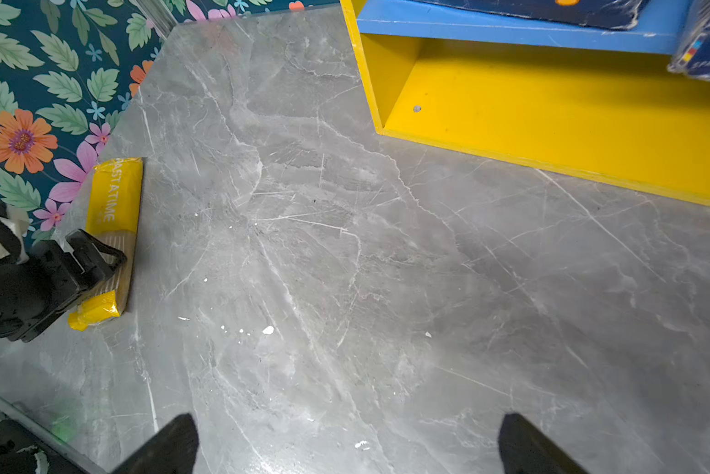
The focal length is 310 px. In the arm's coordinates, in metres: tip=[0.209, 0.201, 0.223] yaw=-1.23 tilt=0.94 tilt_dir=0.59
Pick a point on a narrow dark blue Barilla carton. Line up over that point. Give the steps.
Narrow dark blue Barilla carton: pixel (610, 8)
Where the gripper would land: (417, 411)
Offset right in the picture ≈ 0.150 m
Offset up in the picture ≈ 0.202 m
Picture right, in the arm's axes = (cos(yaw), sin(yaw)) = (cos(-1.23), sin(-1.23)) = (0.334, -0.942)
Picture up, in the arm's axes = (-sin(yaw), cos(yaw)) = (0.942, 0.334)
Move = offset right × picture right + offset up × picture up = 0.150 × (0.334, -0.942) + 0.202 × (0.942, 0.334) = (0.240, -0.074) m
New position = tip + move = (0.209, 0.201) + (0.240, -0.074) = (0.449, 0.127) m
Distance to move = √(0.240² + (-0.074)²) = 0.251 m
Lined up to begin with (within 0.02 m)? 0.251 ≥ 0.02, so no
